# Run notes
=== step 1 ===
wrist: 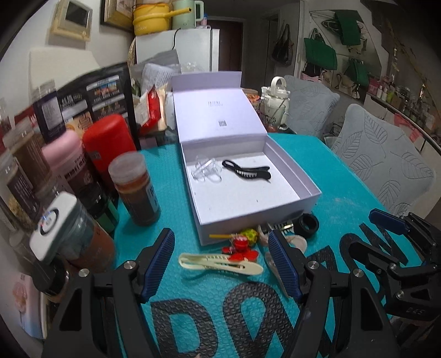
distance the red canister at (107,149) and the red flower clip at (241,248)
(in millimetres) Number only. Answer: 282
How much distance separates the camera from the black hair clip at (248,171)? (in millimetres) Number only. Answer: 355
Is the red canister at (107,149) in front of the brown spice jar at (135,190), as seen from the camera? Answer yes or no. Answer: no
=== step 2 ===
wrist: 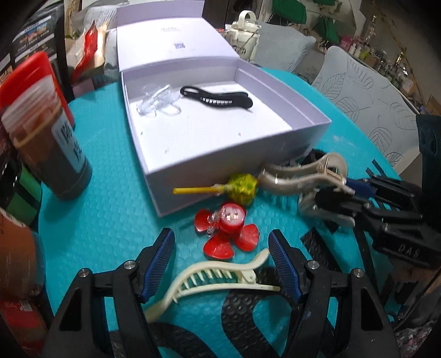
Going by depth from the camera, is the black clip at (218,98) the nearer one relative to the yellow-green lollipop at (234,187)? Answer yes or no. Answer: no
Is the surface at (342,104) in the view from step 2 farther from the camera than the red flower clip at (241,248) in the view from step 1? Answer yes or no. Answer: yes
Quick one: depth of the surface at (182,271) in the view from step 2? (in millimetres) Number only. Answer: 116
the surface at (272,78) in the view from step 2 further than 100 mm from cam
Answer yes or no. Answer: yes
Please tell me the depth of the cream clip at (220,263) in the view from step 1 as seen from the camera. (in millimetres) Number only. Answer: 215
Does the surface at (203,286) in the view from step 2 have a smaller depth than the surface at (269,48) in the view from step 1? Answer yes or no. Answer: yes
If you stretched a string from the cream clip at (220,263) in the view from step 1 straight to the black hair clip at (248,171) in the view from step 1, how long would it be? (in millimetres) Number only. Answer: 205
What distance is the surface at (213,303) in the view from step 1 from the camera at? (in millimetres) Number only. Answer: 187
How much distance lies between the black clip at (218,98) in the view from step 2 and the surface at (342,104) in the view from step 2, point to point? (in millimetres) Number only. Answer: 461
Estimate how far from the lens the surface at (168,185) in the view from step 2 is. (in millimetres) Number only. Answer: 111
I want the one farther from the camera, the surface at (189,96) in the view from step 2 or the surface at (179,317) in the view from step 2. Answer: surface at (189,96) in the view from step 2
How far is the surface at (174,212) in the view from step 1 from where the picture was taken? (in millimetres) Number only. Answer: 298
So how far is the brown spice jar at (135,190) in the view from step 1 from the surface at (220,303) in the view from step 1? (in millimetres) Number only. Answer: 196
